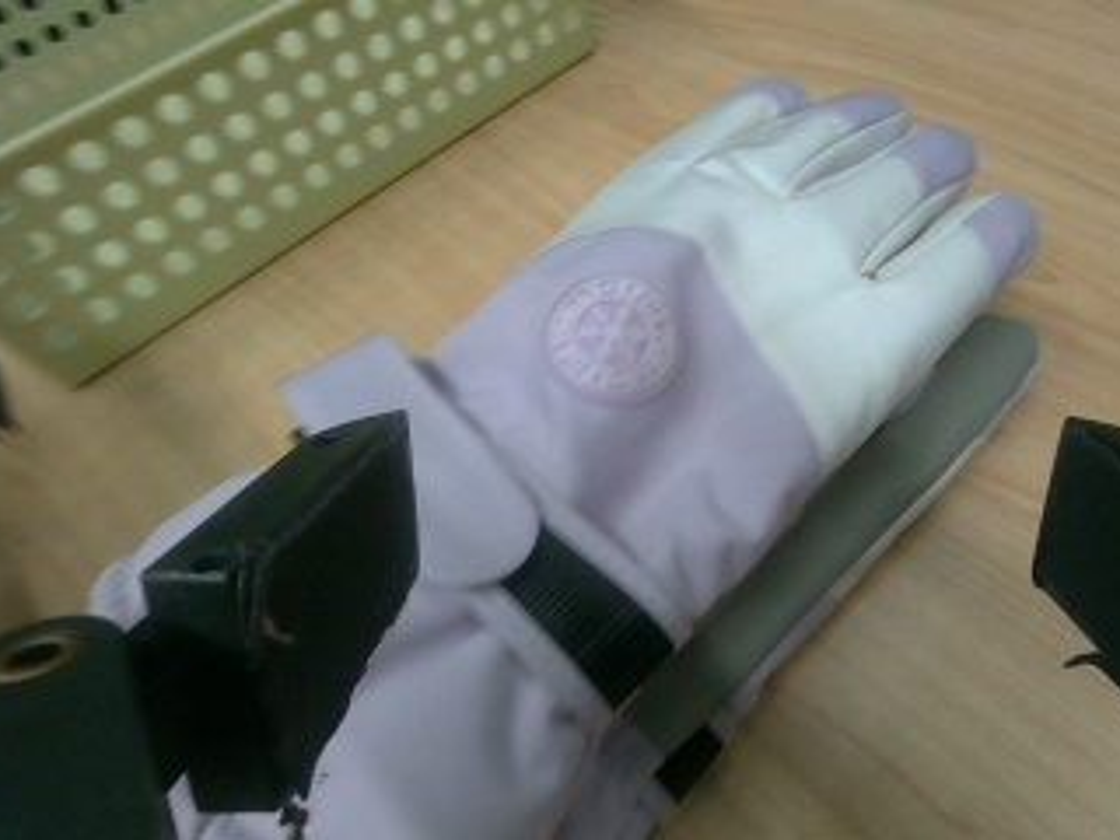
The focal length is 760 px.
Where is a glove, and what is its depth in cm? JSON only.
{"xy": [694, 351], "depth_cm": 16.3}
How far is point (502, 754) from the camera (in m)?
0.127
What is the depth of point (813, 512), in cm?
18.8
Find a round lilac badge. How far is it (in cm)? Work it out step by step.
Pixel: (610, 327)
Endpoints: (547, 339), (677, 339)
Span in the image = 677 - 547 = 130 px
True span ≈ 2.7 cm
Depth = focal length · true span / span in the image = 760 · 2.7 / 130 = 15.8 cm
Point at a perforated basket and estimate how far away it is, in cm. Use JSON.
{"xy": [148, 134], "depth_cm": 24.4}
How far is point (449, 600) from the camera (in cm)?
13.4
